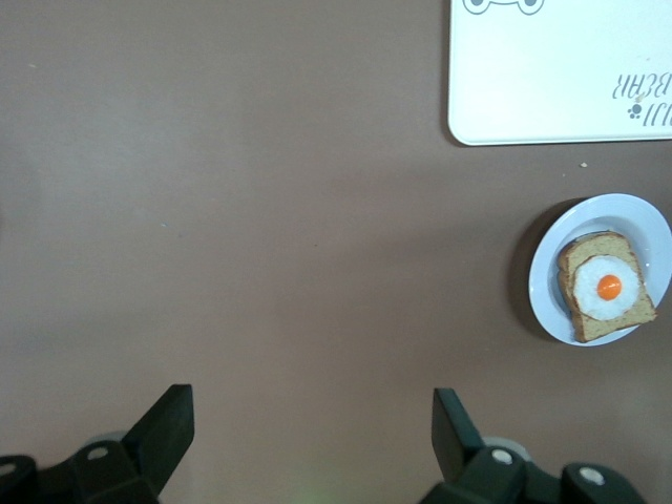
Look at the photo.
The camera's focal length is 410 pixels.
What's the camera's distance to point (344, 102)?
49.6 cm.
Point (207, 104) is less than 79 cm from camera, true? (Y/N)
Y.
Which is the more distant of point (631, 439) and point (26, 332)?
Point (631, 439).
